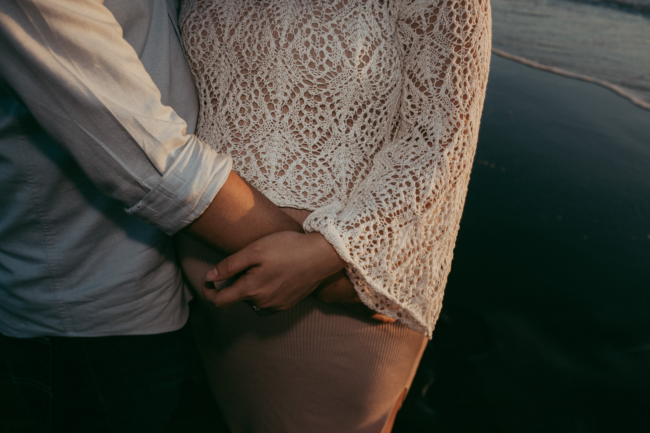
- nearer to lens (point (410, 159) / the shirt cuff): The shirt cuff.
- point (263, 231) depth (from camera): 582 mm.
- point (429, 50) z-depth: 655 mm.
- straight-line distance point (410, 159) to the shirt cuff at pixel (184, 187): 346 mm.
